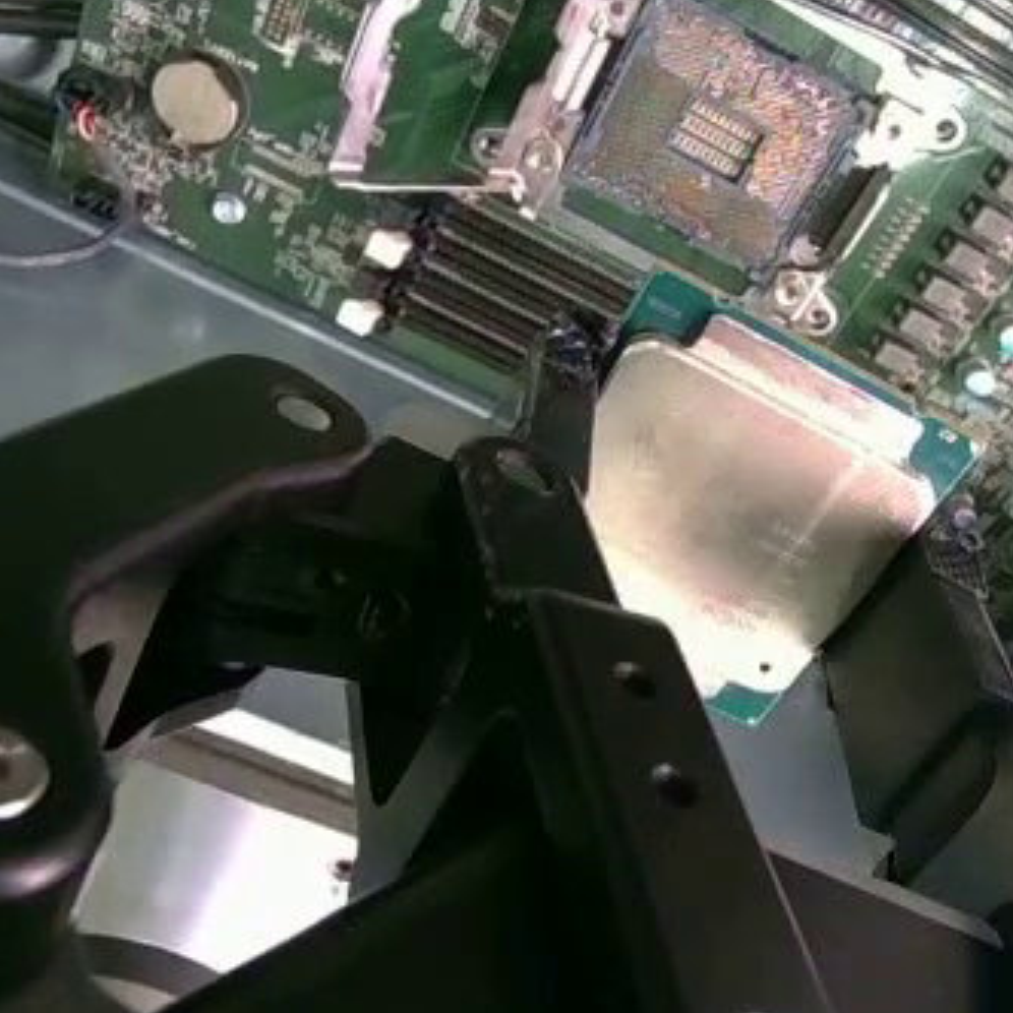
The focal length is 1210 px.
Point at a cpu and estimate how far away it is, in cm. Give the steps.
Location: (764, 508)
Edges: (610, 373), (865, 591)
Apparent size = sqrt((865 - 610)^2 + (591 - 373)^2) = 335 px
True size ≈ 4.1 cm
Distance = focal length * true size / apparent size = 1210 * 4.1 / 335 = 14.8 cm
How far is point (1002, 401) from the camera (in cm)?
32.9
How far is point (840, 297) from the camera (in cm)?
31.3
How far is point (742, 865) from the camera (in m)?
0.076
